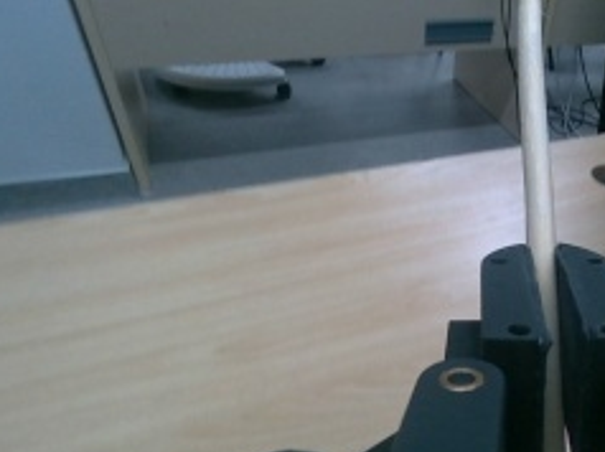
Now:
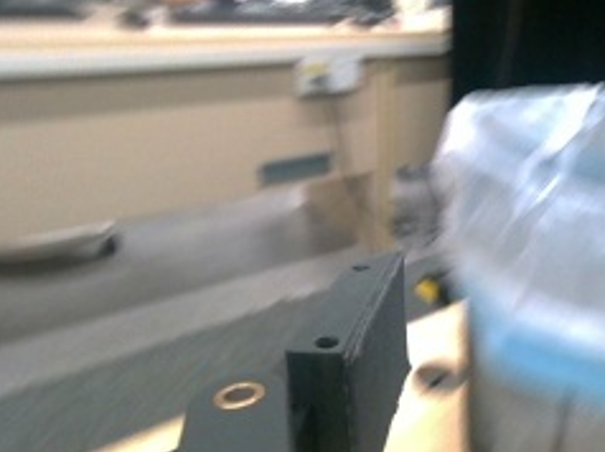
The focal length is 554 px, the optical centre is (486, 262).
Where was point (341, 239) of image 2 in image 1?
[486, 116]
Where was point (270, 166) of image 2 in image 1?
[435, 25]
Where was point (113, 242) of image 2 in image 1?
[286, 88]
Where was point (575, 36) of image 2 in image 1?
out of view
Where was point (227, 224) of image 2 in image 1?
[382, 88]
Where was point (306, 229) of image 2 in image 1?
[452, 102]
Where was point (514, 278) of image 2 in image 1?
out of view
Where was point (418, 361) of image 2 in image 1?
[595, 164]
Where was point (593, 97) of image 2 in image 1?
out of view
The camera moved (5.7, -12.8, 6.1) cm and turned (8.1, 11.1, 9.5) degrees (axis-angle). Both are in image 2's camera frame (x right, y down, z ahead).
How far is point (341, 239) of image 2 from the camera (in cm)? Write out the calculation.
Same point in image 1: (486, 116)
Lens distortion: small
Without the rotation = (486, 116) rotated by (-8.1, -11.1, -9.5) degrees = (361, 206)
Disparity in y = 206 − 239 = -33 px
Pixels from centre = 206 − 262 = -56 px
Depth = (focal length × move down − pixels from centre × move ahead) / disparity = (554 × (-12.8) − (-56) × 6.1) / (-33) = (-7091.2 − (-341.6)) / (-33) = -6749.6 / (-33) = 204.5 cm
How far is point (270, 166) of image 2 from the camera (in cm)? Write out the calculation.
Same point in image 1: (435, 25)
Lens distortion: small
Without the rotation = (435, 25) rotated by (-8.1, -11.1, -9.5) degrees = (296, 125)
Disparity in y = 125 − 166 = -41 px
Pixels from centre = 125 − 262 = -137 px
Depth = (focal length × move down − pixels from centre × move ahead) / disparity = (554 × (-12.8) − (-137) × 6.1) / (-41) = (-7091.2 − (-835.7)) / (-41) = -6255.5 / (-41) = 152.6 cm
